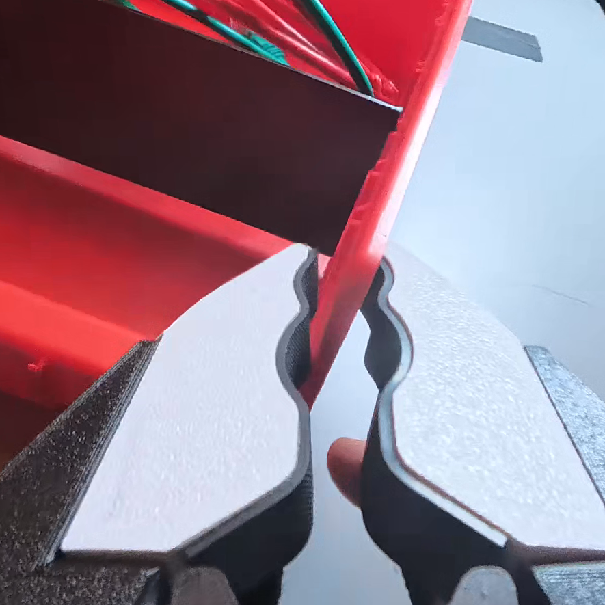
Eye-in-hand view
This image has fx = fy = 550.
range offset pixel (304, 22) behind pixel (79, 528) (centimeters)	23.8
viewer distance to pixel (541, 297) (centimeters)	26.0
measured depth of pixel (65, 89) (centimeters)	20.4
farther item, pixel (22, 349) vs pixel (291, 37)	pixel (291, 37)
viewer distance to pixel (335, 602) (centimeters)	16.7
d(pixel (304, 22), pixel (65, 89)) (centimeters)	15.8
